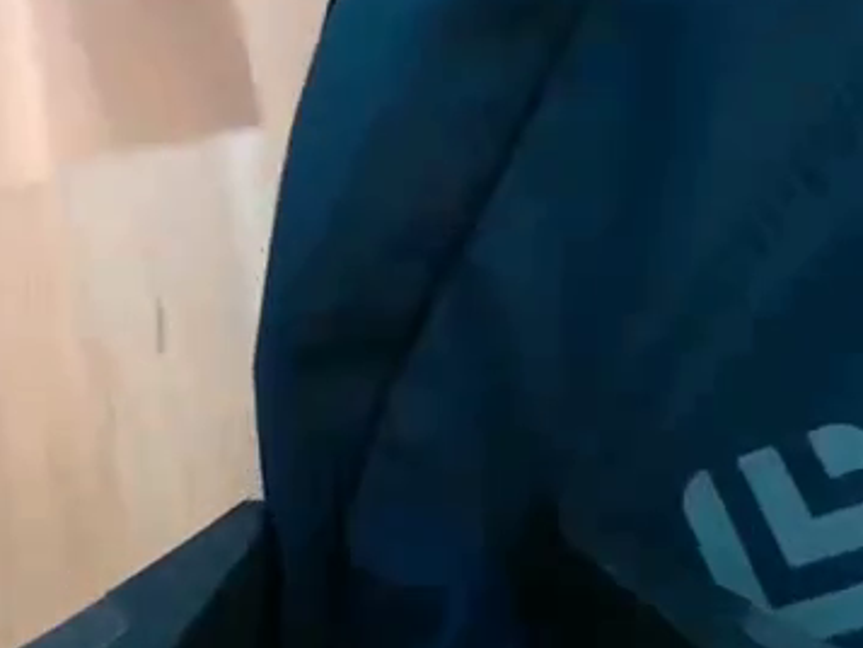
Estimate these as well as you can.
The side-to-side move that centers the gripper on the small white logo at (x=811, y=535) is 5.8 centimetres right.
